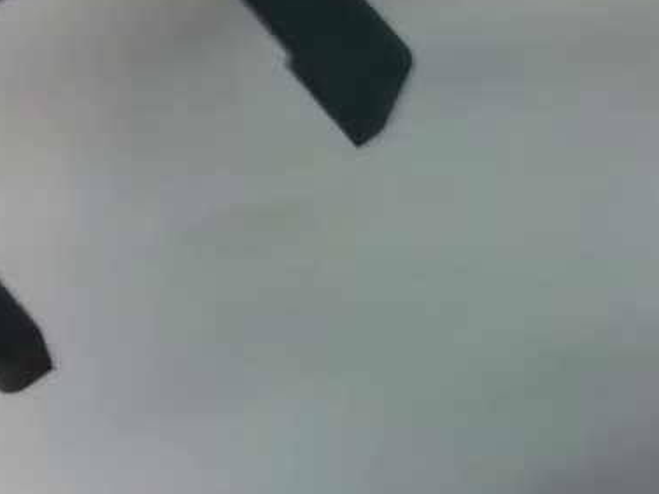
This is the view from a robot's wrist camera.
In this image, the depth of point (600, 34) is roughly 12.1 inches.
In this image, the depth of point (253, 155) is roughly 11.9 inches.
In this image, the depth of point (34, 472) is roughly 10.5 inches.
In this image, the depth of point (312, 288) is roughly 11.1 inches.
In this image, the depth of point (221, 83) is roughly 12.4 inches.
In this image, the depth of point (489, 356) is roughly 10.5 inches.
